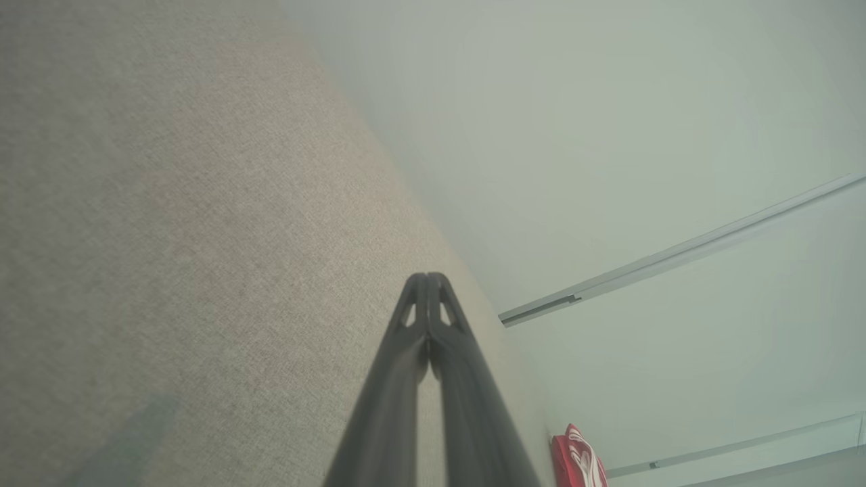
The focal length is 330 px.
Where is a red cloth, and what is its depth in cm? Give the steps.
Location: (578, 465)
Edge pixels: (553, 461), (595, 454)
Size in pixels = sqrt((595 - 553)**2 + (461 - 454)**2) = 43 px
Real size ~ 6.4 cm
Depth = focal length * real size / size in pixels = 330 * 6.4 / 43 = 49.1 cm
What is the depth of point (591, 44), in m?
0.587
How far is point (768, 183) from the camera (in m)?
0.670
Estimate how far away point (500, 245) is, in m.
0.840
